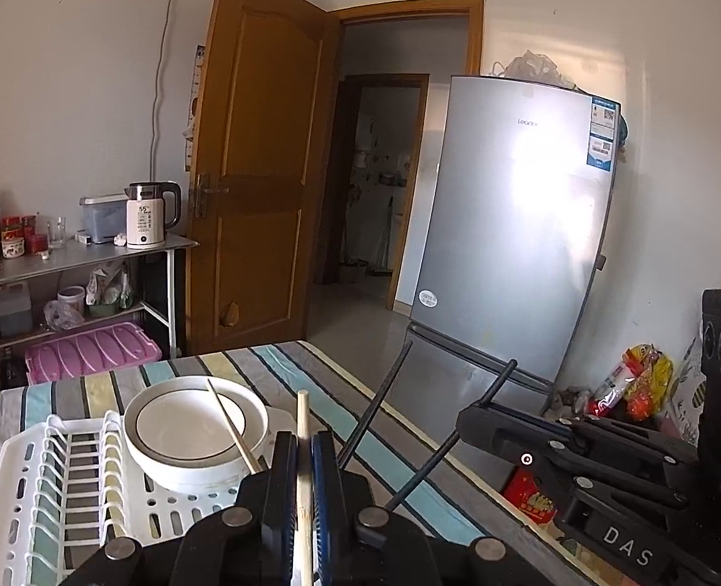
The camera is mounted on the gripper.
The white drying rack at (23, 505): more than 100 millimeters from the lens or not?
yes
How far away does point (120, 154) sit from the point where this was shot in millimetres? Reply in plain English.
That's 1357 millimeters.
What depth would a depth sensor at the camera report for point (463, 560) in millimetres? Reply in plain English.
The depth is 65 millimeters.
